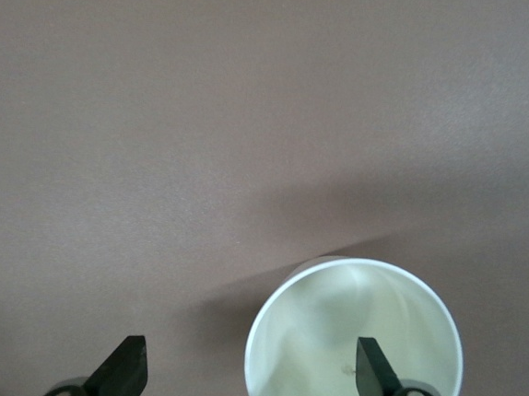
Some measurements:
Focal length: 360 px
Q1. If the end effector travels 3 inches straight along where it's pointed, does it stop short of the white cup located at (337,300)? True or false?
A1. False

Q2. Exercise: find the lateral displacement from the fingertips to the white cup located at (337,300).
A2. Just about 4.7 centimetres to the right.

